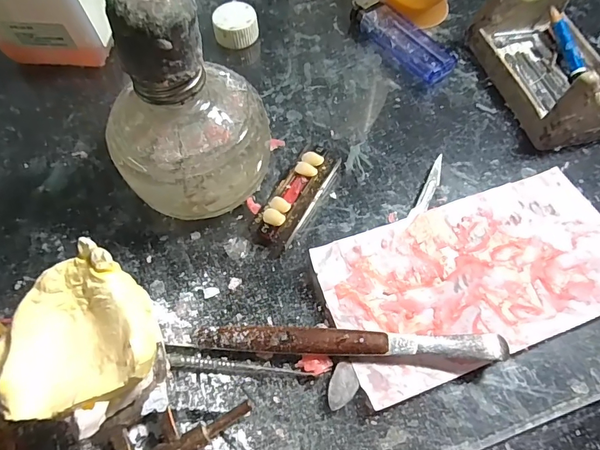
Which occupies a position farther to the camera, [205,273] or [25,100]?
[25,100]

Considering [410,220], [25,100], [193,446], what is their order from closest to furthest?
[193,446] → [410,220] → [25,100]

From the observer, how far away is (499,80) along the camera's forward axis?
0.820 feet

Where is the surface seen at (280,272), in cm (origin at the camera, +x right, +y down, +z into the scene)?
(-1.0, 2.3, 20.1)

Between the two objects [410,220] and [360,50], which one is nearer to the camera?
[410,220]

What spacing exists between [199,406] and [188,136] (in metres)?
0.115

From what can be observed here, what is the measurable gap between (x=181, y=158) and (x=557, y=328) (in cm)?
18.1

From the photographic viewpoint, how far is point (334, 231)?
0.692 ft

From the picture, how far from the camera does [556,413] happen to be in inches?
6.88

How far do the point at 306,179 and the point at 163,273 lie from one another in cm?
8.6

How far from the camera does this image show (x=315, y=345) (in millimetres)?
176

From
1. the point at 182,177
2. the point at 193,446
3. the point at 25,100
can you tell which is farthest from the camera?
the point at 25,100

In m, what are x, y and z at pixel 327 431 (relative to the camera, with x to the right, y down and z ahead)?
(0.011, 0.085, 0.170)

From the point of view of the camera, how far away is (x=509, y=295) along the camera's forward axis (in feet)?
0.629

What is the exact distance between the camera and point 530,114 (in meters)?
0.232

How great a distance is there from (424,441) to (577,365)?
7.6 cm

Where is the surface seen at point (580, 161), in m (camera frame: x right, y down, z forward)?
(0.156, -0.035, 0.230)

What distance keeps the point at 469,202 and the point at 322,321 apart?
9.8 cm

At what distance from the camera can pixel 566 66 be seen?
0.245 m

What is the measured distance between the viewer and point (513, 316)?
187mm

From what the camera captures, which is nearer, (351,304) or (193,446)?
(193,446)

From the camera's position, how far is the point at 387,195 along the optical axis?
0.223 metres

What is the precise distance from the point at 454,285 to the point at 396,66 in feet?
0.489
